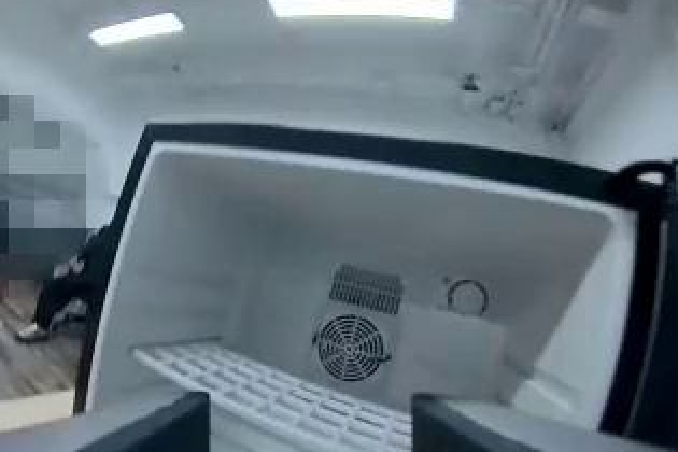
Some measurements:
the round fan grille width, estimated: 8.3 cm.
